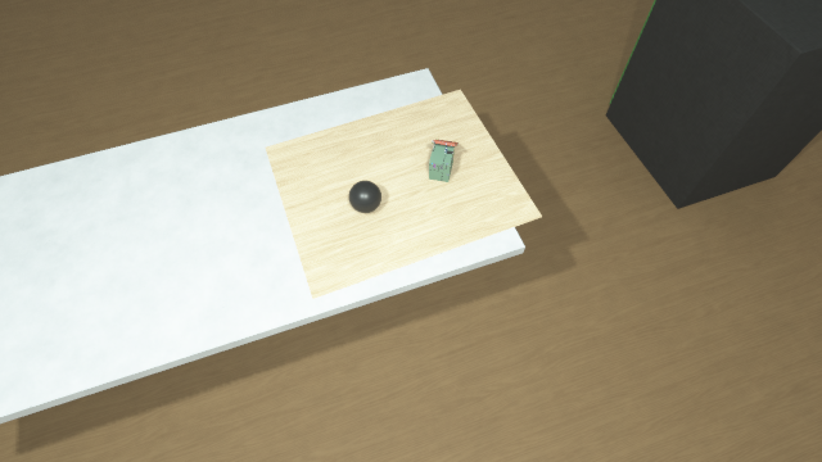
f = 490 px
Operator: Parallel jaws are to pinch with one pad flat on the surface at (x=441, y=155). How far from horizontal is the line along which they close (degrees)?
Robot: 90
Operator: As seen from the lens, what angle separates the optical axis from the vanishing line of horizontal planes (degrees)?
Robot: 59
